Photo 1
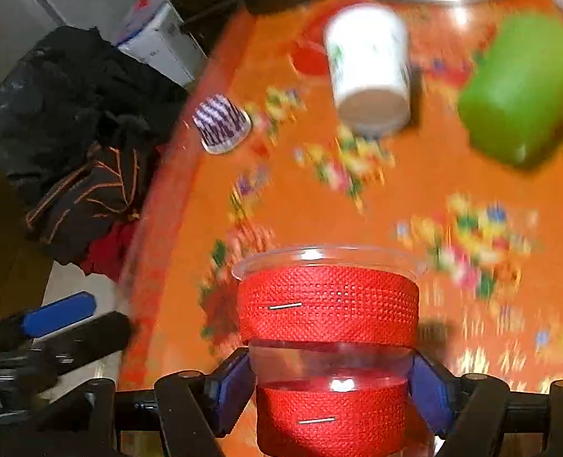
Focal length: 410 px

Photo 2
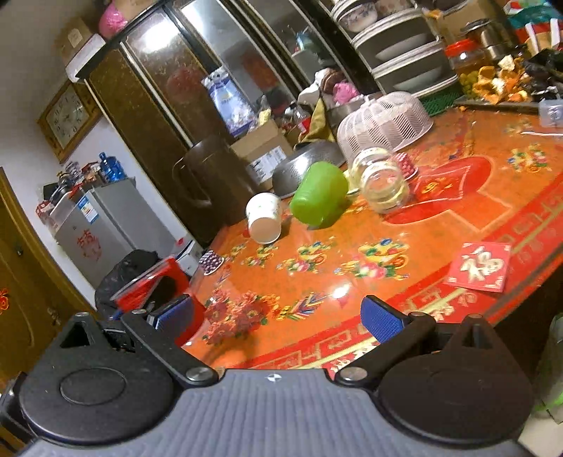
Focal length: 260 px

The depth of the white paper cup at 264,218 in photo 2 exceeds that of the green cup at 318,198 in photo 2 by 6.0 cm.
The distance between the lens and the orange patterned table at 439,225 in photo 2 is 21.6 cm.
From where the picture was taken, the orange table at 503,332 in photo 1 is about 18.1 cm away.
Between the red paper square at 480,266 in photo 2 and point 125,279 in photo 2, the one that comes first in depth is the red paper square at 480,266 in photo 2.
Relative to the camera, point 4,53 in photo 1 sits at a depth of 108.0 cm.
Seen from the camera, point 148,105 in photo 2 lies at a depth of 112.8 cm.
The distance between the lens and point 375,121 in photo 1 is 27.5 cm.
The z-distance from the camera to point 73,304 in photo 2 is 128.5 cm.
